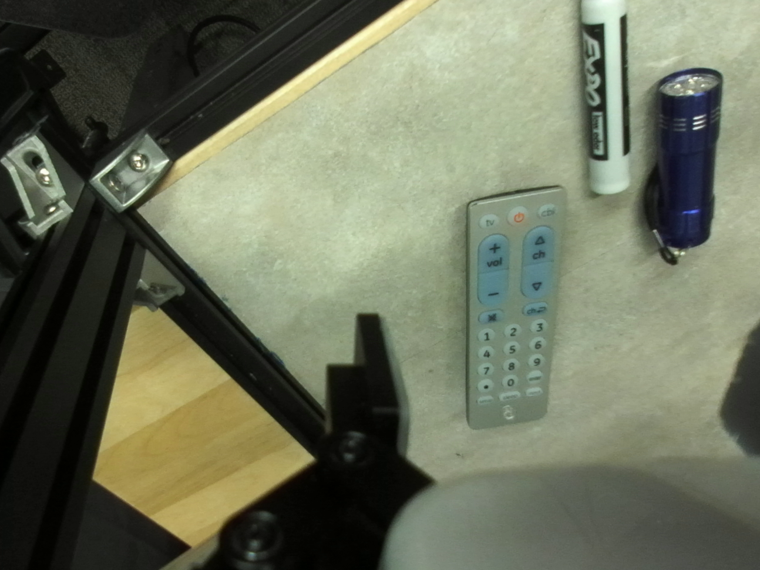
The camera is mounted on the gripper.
The oblong plastic remote is approximately 1.9 inches in width.
distance from the cylindrical metal flashlight at (686,175) to the oblong plastic remote at (513,308) is roughly 4.0 inches
